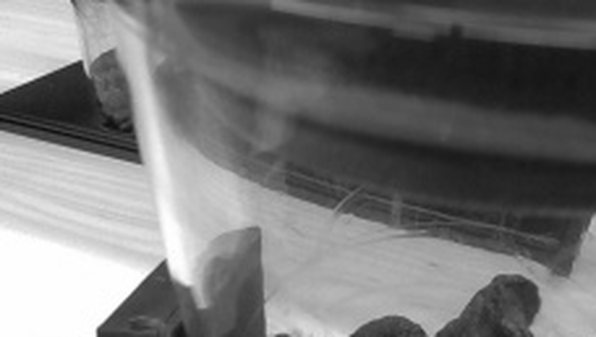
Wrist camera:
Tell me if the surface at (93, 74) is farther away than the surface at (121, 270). yes
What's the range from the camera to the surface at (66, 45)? Close to 55.7 centimeters.
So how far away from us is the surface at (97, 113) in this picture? Its depth is about 37.9 centimeters.
